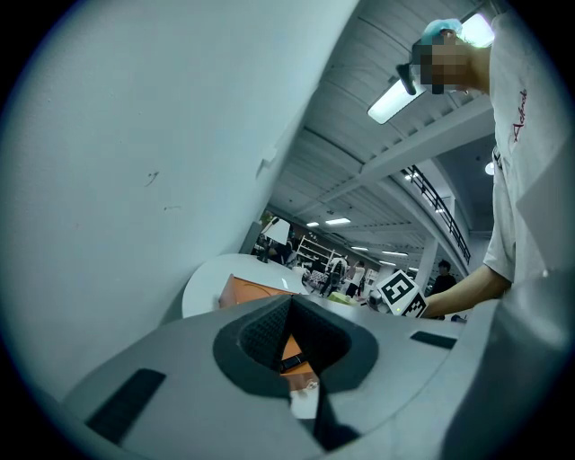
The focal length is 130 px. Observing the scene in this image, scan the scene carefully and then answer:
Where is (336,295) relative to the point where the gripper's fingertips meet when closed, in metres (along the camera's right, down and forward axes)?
(0.879, 1.196, 2.234)

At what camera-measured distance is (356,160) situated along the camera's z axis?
1.912 metres

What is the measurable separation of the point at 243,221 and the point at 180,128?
0.883 metres

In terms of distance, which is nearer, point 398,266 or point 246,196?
point 246,196

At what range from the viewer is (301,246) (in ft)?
13.893

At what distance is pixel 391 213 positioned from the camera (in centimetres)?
279.4

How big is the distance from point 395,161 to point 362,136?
53.5cm

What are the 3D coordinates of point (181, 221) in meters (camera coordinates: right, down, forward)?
(-0.227, -0.016, 0.243)

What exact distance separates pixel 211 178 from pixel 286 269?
3.447 ft

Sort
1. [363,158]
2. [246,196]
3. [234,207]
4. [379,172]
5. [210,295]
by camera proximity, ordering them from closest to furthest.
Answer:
1. [210,295]
2. [234,207]
3. [246,196]
4. [379,172]
5. [363,158]

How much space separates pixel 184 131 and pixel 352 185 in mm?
2619

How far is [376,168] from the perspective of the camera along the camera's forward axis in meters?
1.584

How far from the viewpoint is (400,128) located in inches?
41.18

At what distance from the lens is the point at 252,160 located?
0.516 m

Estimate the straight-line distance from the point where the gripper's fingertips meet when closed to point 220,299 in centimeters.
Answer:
29.6

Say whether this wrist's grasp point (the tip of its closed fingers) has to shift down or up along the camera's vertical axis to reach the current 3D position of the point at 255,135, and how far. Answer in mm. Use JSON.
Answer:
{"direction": "up", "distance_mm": 369}

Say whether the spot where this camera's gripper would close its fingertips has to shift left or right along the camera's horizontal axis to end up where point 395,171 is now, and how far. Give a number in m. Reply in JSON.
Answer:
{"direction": "right", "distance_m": 1.382}

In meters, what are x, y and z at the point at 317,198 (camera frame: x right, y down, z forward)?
(0.745, -0.825, 3.504)

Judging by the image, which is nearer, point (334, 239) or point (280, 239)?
point (280, 239)

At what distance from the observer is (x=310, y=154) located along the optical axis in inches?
91.17

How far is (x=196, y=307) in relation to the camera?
0.240m

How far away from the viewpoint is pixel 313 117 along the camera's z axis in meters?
1.500

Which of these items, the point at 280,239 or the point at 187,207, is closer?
the point at 187,207

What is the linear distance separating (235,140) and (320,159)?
2400mm

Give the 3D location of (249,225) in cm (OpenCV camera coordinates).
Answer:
(-42.5, -4.4, 140.4)

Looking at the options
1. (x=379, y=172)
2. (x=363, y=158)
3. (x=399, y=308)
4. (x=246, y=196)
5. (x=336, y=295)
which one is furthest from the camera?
(x=336, y=295)

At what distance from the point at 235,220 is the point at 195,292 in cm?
50.4
